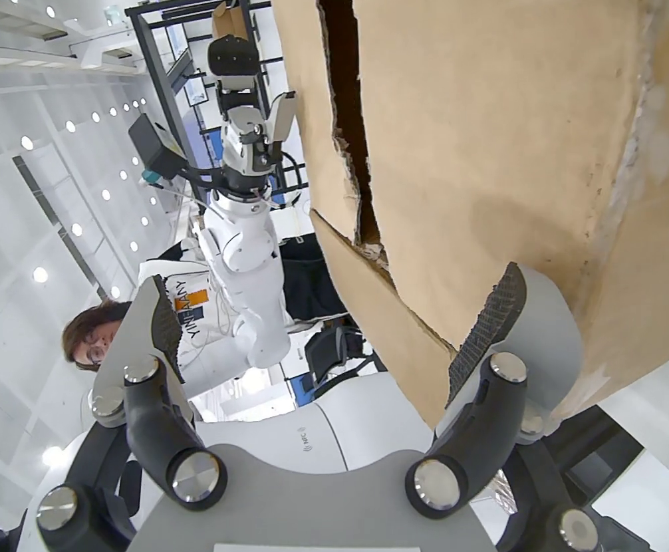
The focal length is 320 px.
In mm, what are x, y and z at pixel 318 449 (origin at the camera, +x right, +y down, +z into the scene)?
(-26, 240, 442)

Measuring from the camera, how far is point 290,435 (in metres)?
0.47

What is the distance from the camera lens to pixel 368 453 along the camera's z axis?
0.43 metres

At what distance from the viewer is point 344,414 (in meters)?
0.48

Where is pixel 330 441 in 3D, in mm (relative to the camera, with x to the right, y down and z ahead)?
(-11, 234, 453)

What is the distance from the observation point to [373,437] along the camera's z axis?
0.45m

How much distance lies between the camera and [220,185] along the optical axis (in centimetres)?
37.7

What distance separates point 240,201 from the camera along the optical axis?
38.5cm

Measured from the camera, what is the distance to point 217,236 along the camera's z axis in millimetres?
438

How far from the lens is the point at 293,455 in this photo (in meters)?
0.44

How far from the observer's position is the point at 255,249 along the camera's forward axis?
0.47 metres
